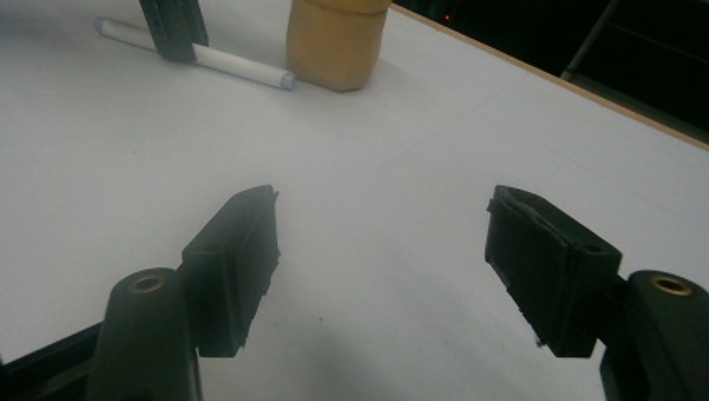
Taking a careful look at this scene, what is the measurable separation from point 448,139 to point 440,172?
4.3 centimetres

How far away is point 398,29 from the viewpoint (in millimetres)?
412

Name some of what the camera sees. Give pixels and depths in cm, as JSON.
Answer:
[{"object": "pen", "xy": [238, 65], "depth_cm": 24.7}]

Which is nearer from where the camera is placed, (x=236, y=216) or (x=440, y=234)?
(x=236, y=216)

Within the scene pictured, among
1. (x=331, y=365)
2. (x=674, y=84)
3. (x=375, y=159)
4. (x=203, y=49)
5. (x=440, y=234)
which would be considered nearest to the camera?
(x=331, y=365)

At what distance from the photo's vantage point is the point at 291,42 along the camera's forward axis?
254mm

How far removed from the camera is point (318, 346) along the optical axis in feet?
0.418

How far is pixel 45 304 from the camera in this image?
0.119m

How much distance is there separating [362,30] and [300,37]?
0.043m

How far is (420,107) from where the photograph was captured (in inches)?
11.02

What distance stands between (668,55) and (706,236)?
1.474 m

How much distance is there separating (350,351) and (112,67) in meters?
0.231

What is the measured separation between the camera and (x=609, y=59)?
1.381 meters

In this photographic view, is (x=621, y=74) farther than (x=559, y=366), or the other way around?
(x=621, y=74)

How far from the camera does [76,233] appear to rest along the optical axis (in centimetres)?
14.0

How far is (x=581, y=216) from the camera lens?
0.219 meters

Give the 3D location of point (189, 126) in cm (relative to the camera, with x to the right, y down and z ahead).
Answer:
(-9.2, -4.2, 20.4)

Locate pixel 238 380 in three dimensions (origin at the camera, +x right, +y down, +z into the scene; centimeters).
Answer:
(-3.7, 5.7, 11.4)
